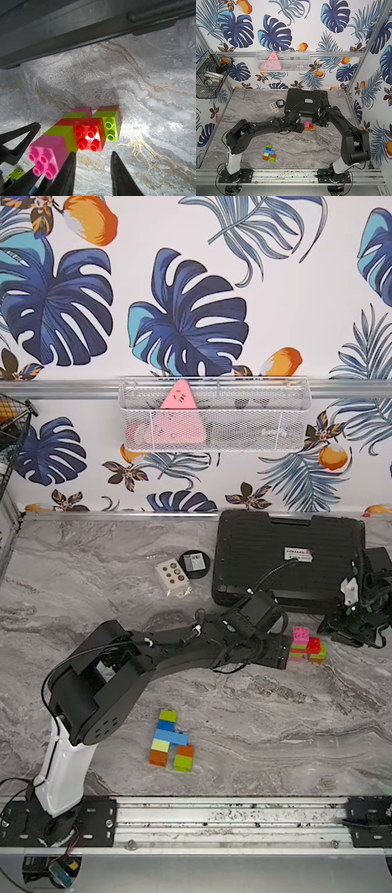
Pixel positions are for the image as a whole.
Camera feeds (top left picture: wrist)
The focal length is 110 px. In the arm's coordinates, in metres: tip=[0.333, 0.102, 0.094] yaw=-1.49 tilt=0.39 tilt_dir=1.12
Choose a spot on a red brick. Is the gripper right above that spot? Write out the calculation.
Red brick: pixel (88, 135)
Where the gripper would land: (105, 133)
Gap right in the picture ~ -0.016 m
Gap up in the picture ~ 0.000 m
Picture right, in the arm's axes = (cos(yaw), sin(yaw)) = (cos(-1.49), sin(-1.49)) = (0.081, -0.997)
Picture up, in the arm's axes = (-sin(yaw), cos(yaw)) = (0.997, 0.081)
Move = gap right * picture right + gap up * picture up = -0.016 * (0.081, -0.997) + 0.000 * (0.997, 0.081) = (-0.001, 0.016) m
New position = tip + move = (0.333, 0.102) + (-0.001, 0.016) = (0.332, 0.118) m
Length of the move = sqrt((-0.001)**2 + 0.016**2) = 0.016 m
Lined up (within 0.02 m)? 0.016 < 0.02, so yes
